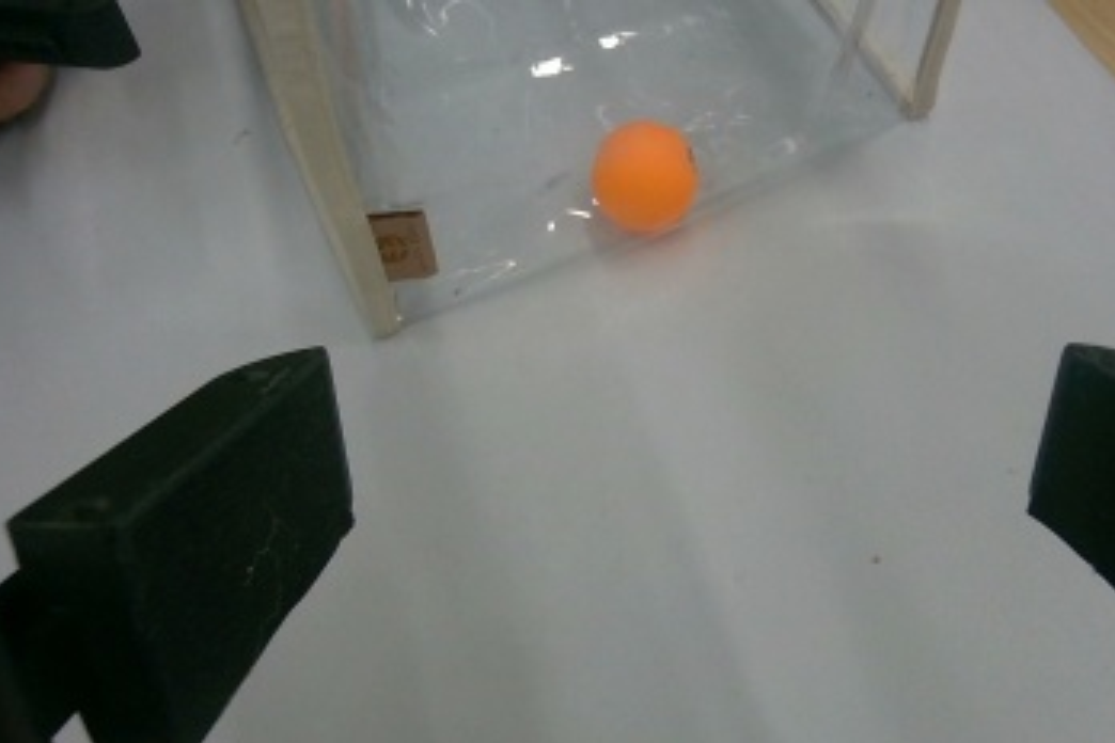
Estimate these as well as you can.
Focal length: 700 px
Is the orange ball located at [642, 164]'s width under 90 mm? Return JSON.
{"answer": true}

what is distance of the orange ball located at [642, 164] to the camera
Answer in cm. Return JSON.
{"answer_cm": 24.4}

